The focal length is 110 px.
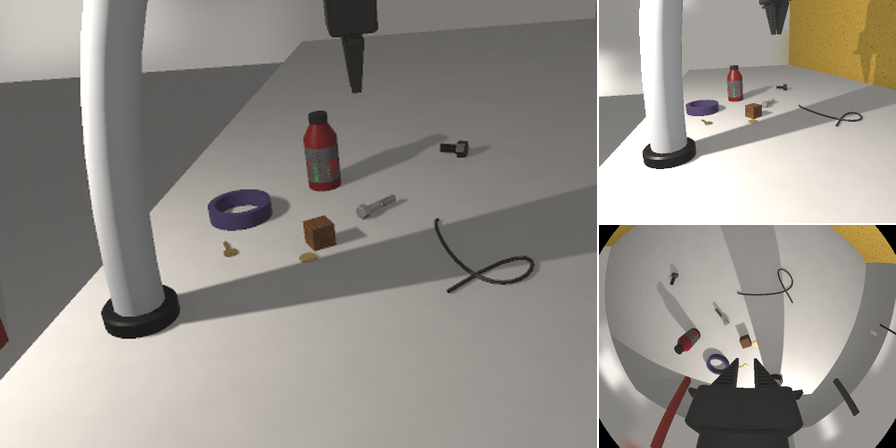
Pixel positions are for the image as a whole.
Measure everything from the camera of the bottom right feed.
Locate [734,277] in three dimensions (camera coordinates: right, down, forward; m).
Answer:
(-0.041, -0.185, 0.295)

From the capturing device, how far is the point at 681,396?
126.6 cm

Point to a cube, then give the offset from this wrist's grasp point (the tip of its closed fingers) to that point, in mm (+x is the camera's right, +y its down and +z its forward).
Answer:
(745, 341), offset (-5, -23, 184)

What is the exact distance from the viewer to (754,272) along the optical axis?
0.943ft

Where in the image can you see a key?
[744,366]

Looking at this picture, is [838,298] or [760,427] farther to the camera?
[838,298]

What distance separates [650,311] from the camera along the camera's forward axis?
33.4 cm

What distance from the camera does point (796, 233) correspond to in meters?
0.211

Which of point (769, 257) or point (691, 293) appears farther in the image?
point (691, 293)

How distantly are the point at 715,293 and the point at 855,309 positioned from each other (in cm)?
63.3

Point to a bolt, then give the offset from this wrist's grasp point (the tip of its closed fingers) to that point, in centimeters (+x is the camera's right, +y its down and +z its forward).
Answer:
(722,317), offset (-7.9, -10.1, 17.0)

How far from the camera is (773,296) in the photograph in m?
0.317

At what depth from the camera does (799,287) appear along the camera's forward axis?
29.8 cm

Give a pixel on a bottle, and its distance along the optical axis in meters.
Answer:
[687, 340], 0.294 meters

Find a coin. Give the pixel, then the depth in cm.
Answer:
[755, 343], 38.7 cm

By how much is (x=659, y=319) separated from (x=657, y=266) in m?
0.237

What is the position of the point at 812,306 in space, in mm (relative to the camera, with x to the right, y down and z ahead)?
(238, -109, 323)

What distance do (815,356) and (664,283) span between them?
72.7cm

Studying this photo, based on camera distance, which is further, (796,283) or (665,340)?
(665,340)

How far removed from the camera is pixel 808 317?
0.341 meters

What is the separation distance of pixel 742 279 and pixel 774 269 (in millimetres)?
109

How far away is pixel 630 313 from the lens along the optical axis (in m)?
0.332
